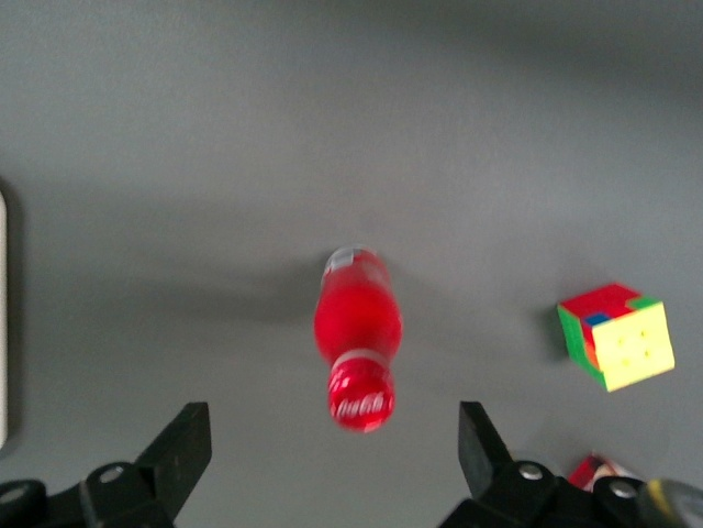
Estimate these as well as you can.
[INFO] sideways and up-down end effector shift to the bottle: 0.010 metres right, 0.011 metres up
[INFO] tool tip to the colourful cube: 0.270 metres
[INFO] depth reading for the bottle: 0.208 metres
